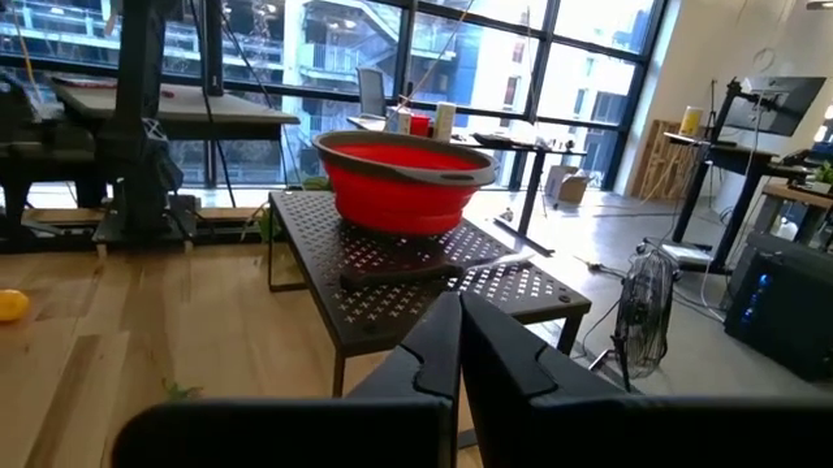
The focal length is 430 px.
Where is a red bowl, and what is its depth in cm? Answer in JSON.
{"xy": [406, 180], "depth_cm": 35.7}
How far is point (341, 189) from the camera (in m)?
0.391
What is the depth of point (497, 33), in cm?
377.0
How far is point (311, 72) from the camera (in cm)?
335.7
